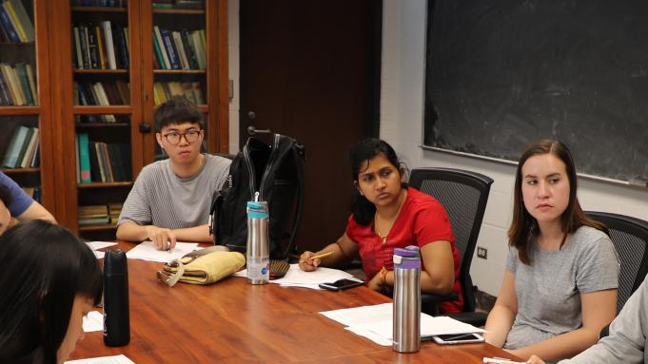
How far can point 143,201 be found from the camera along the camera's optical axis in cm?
418

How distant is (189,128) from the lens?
407 cm

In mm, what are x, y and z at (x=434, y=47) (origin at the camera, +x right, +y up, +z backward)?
(679, 821, -6132)

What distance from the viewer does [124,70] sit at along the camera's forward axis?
5677mm

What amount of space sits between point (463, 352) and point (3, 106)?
12.0 ft

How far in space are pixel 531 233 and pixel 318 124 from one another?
3.75 metres

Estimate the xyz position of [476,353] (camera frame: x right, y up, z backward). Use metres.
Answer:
(0.39, -0.44, -2.51)

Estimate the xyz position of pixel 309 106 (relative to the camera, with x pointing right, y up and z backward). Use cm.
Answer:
(-8, 48, -649)

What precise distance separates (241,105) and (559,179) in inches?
146

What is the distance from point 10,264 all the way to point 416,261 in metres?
1.18

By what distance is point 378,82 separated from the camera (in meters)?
6.60

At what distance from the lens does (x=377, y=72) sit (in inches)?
260

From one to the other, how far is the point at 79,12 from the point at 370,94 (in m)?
1.95

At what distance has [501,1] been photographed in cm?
548

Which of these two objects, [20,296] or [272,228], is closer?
[20,296]

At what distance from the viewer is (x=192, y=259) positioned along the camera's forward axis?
135 inches

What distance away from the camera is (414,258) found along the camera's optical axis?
7.98ft

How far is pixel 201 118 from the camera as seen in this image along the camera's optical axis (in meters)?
4.16

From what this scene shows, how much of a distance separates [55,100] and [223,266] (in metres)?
2.52

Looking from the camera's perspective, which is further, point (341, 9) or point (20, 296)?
point (341, 9)

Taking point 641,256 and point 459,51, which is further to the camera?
point 459,51

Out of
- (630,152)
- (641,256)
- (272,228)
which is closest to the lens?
(641,256)

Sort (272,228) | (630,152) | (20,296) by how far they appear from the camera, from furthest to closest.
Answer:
1. (630,152)
2. (272,228)
3. (20,296)
